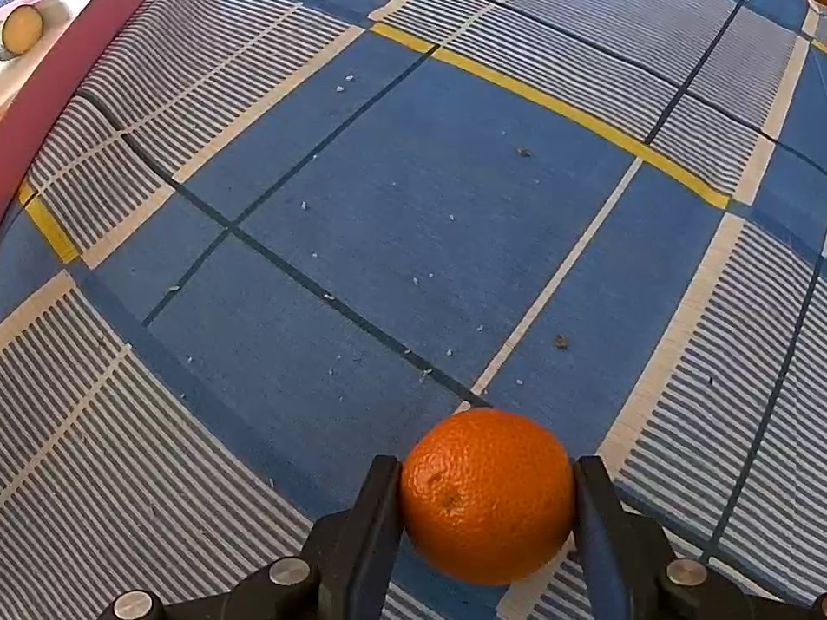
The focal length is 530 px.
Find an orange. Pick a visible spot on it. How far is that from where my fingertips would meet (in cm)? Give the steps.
Where the fingertips would meet: pixel (491, 475), depth ≈ 12.9 cm
Orange: pixel (489, 479), depth ≈ 10.0 cm
Forward = object depth - fingertip depth = 10.0 - 12.9 = -2.9 cm
Right of the fingertips ≈ -0.1 cm
Down from the fingertips ≈ -0.8 cm
Total distance = √(forward² + right² + down²) = √((-2.9)² + (-0.1)² + (-0.8)²) = 3.0 cm
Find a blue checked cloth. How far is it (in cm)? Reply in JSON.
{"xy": [412, 143], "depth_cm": 17.6}
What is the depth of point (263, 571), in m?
0.074
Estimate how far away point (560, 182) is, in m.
0.172
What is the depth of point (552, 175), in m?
0.173
